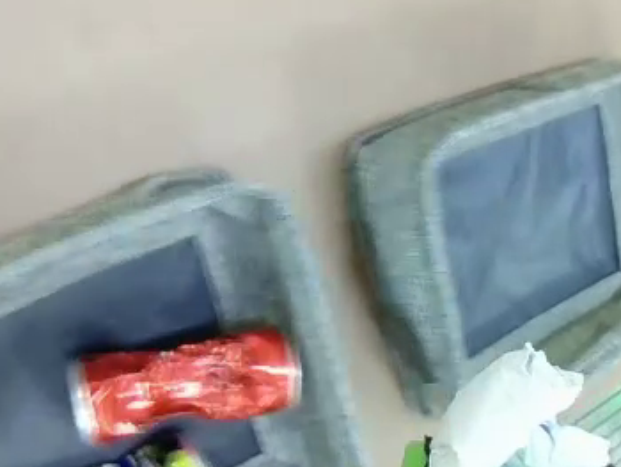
Which one is more in the foreground, the spot at [196, 297] or the wad @ [504, 412]? Tell me briefly.
=> The wad @ [504, 412] is the nearer one.
how far away is the spot at [526, 52] from the camera in this shot
Tell me briefly.
=> Somewhere near 47.3 centimetres.
Please report the distance between the lens and the spot at [311, 325]. Tell me briefly.
=> It's roughly 34.9 centimetres from the lens.
